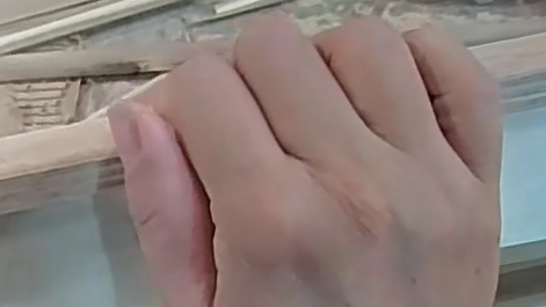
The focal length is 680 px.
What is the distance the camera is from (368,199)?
0.15m

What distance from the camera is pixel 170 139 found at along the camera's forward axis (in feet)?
0.53

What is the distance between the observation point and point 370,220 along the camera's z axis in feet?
0.49

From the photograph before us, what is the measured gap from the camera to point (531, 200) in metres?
0.19

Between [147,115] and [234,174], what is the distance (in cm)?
2.5

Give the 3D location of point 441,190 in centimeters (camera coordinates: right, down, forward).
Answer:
(3.9, 0.9, 15.5)

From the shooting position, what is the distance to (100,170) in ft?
0.59

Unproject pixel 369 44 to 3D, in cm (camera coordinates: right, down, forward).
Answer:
(2.3, -2.6, 16.2)

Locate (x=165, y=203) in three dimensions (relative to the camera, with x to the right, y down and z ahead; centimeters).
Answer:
(-2.5, 1.2, 16.4)

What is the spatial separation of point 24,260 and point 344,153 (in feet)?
0.32

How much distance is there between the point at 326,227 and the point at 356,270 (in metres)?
0.01

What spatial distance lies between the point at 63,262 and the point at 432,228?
3.97 inches

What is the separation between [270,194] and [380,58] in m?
0.04

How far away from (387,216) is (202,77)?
0.06 metres

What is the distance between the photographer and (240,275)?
0.15 metres

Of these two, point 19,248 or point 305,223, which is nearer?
point 305,223

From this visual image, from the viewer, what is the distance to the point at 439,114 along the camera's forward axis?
163mm

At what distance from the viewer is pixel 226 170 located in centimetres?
15.6

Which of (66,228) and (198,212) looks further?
(66,228)

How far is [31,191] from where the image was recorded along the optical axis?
7.13 inches

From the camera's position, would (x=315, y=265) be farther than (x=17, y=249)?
No
